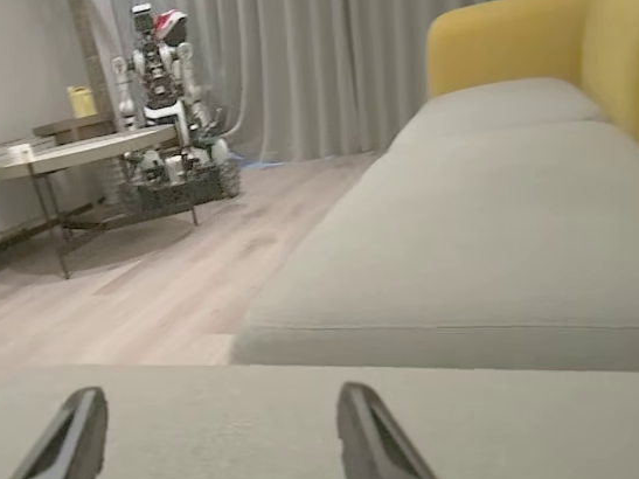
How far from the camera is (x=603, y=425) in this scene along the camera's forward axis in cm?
35.2

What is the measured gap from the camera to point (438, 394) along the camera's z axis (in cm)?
40.3

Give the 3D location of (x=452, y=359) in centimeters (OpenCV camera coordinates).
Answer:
(13.0, 12.0, 59.5)

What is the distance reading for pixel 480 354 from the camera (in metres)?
0.589

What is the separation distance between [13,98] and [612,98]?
8.494 ft

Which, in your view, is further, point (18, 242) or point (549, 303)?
point (18, 242)

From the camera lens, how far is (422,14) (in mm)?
3182

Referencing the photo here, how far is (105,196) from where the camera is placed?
9.188 feet

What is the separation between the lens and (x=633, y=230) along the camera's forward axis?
0.714 metres

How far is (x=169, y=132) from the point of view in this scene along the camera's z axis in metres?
2.285

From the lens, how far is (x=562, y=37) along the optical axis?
91.32 inches

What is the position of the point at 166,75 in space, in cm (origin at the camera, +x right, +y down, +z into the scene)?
(-67.5, -72.7, 255.6)

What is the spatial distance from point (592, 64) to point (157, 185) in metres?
1.715

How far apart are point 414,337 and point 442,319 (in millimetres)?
33

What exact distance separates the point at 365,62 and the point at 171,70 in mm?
1152

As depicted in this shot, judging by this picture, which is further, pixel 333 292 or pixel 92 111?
pixel 92 111

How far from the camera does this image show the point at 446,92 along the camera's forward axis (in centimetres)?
255.5

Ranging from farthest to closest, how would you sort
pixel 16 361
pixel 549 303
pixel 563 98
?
pixel 563 98, pixel 16 361, pixel 549 303

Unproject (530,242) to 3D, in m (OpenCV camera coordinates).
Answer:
(0.239, 0.006, 0.719)

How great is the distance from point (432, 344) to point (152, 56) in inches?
91.83

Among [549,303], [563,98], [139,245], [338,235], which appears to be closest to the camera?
[549,303]

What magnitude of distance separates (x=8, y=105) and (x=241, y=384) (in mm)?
2883

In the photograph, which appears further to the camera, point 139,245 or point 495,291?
point 139,245
